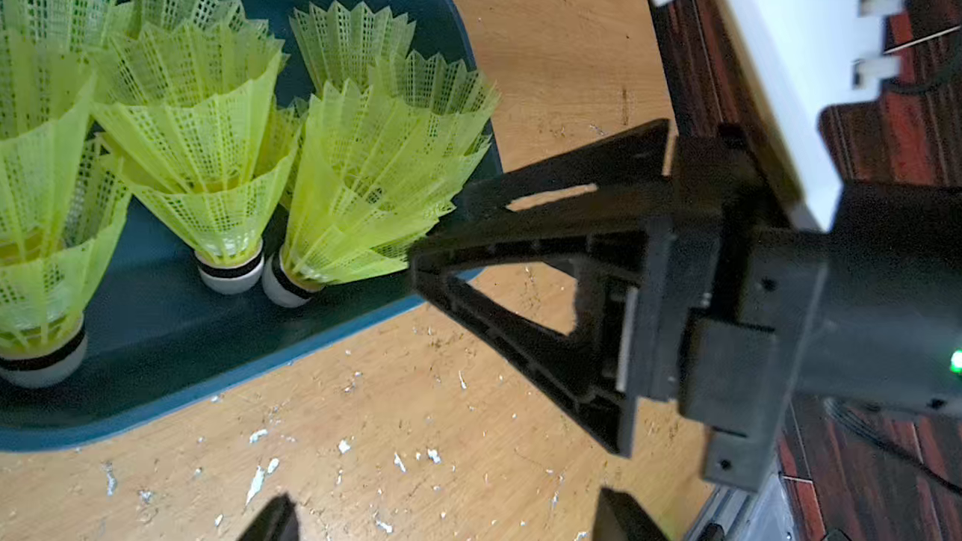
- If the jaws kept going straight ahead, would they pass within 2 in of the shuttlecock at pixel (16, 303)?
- No.
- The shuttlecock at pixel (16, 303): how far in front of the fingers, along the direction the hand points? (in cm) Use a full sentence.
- The approach depth from the fingertips to the shuttlecock at pixel (16, 303) is about 5.0 cm.
